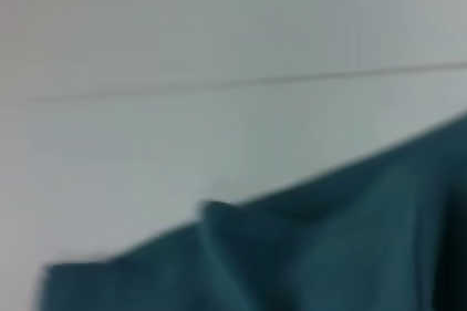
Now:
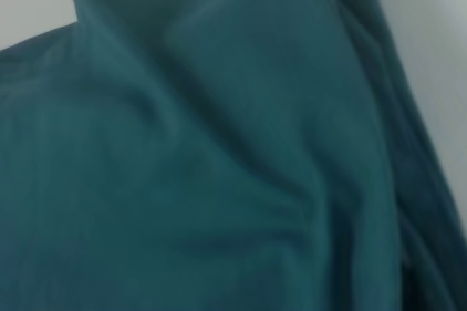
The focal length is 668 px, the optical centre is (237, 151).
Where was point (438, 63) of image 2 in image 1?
out of view
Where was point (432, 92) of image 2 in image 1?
out of view
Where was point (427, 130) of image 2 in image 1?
out of view
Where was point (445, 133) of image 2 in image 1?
out of view
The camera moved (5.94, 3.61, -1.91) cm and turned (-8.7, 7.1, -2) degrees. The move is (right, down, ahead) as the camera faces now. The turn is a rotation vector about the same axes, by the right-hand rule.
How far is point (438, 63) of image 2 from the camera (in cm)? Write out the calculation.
In image 1: out of view, so can't triangulate
Depth ≈ 27.5 cm
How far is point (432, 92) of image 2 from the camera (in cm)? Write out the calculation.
In image 1: out of view, so can't triangulate
Depth ≈ 27.1 cm
